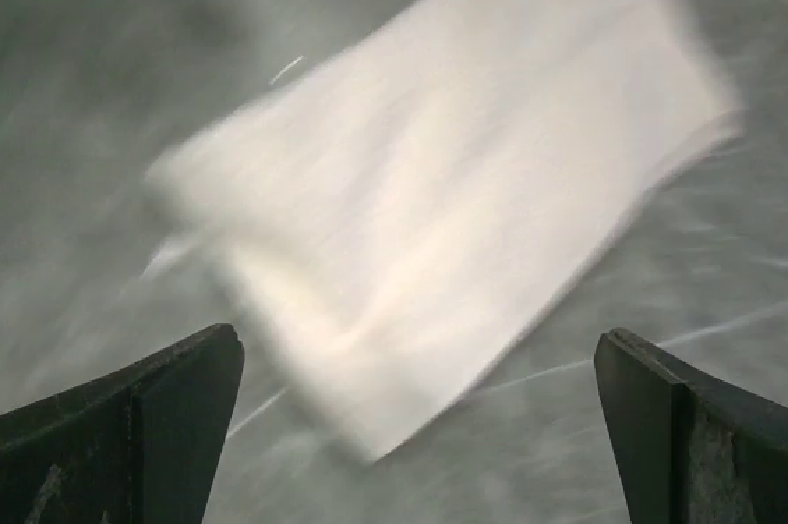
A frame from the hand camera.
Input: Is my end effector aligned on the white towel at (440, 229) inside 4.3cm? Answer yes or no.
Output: No
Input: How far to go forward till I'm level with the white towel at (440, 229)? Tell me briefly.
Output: 12.7cm along the approach axis.
